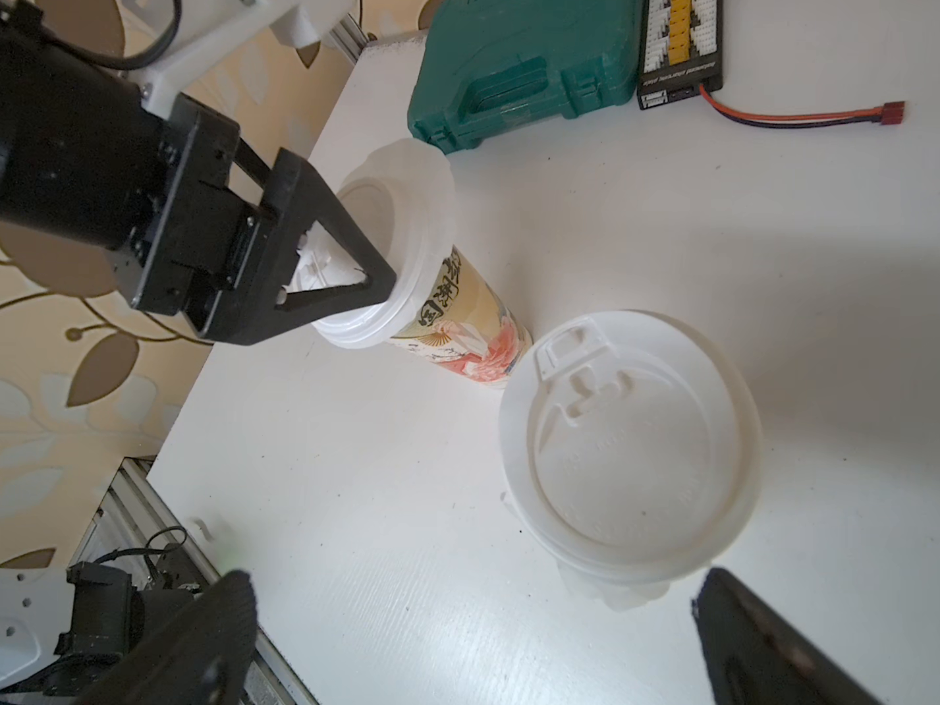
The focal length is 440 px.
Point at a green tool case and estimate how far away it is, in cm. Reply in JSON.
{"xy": [534, 41], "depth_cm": 43.6}
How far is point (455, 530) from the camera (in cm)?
35.9
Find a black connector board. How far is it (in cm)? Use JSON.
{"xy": [684, 0], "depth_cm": 40.5}
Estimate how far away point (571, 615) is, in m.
0.297
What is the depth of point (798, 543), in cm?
25.2
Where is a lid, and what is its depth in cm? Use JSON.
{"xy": [631, 428], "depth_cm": 14.9}
